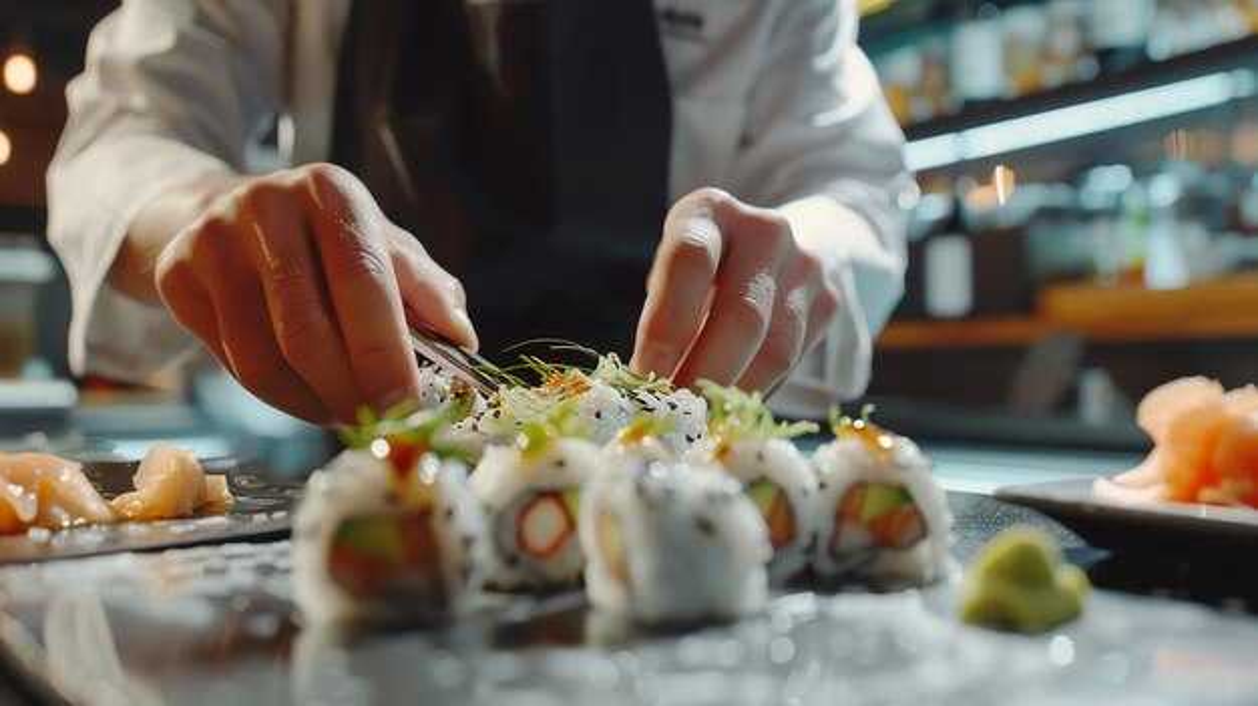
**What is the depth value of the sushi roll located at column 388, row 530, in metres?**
0.401 m, roughly.

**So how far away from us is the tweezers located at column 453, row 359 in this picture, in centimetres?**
Around 58.0 cm.

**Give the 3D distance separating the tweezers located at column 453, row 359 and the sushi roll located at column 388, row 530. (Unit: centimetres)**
Around 18.2 cm.

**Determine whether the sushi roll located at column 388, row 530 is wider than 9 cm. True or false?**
false

